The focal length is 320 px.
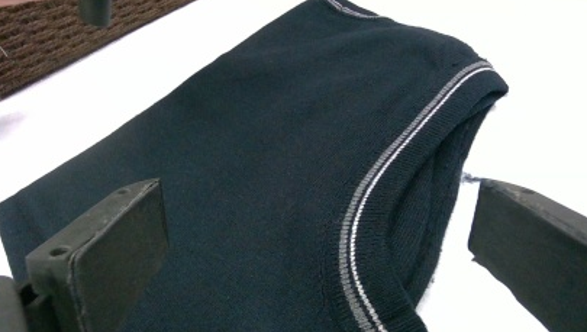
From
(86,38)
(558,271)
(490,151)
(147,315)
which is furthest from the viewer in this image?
(86,38)

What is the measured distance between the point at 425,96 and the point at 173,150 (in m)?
0.180

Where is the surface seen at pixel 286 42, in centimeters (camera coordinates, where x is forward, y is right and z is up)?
(29.4, -0.7, 11.5)

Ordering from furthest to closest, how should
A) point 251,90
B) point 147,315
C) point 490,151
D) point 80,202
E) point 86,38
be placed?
point 86,38
point 251,90
point 80,202
point 490,151
point 147,315

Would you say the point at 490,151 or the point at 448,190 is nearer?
the point at 448,190

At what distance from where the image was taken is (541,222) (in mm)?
71

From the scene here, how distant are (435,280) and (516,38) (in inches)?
9.24

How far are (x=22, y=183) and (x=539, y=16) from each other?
46.5cm

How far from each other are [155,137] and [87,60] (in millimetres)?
236

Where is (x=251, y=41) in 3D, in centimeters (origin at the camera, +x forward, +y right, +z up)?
(30.6, -4.1, 12.2)

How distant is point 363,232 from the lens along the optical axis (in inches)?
5.84

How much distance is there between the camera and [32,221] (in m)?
0.212

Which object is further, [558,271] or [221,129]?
[221,129]

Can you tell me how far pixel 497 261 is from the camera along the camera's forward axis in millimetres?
84

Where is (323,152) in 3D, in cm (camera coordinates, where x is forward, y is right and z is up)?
(20.5, 2.0, 0.8)

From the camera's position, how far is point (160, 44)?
15.13 inches

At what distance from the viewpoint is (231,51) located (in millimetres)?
303

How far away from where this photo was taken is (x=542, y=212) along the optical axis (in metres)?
0.071

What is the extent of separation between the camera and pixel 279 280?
6.17 inches

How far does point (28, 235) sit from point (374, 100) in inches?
9.87

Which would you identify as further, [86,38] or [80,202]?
[86,38]

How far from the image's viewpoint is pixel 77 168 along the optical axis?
239mm

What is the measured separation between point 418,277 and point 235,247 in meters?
0.095
